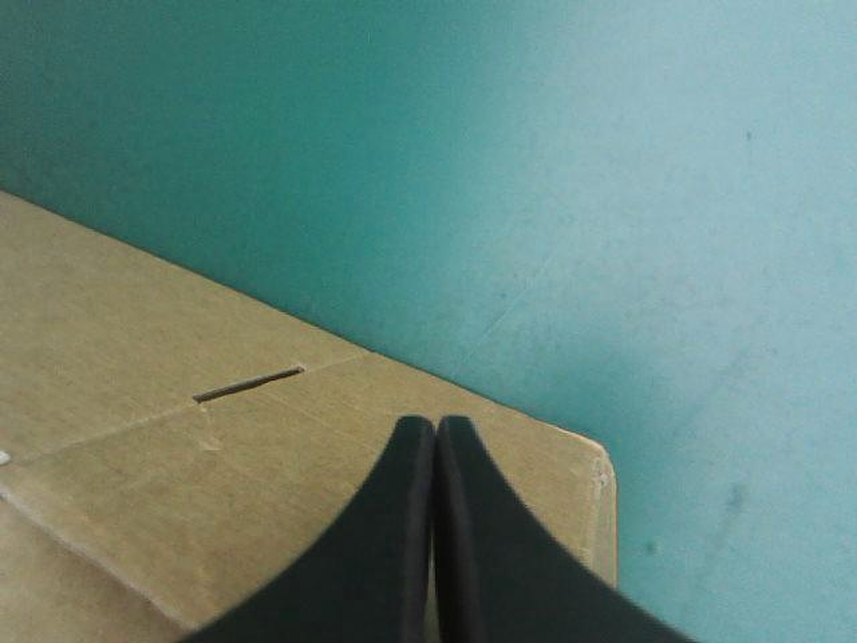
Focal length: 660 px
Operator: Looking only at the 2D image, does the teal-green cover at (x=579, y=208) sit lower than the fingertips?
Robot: No.
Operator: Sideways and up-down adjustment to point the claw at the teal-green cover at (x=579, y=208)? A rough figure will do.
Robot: Adjust 0.06m to the right and 0.01m up.
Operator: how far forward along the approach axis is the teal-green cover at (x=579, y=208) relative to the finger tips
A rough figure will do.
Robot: That'd be 0.17m.
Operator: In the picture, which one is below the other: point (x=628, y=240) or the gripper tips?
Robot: The gripper tips appear below point (x=628, y=240) in the picture.
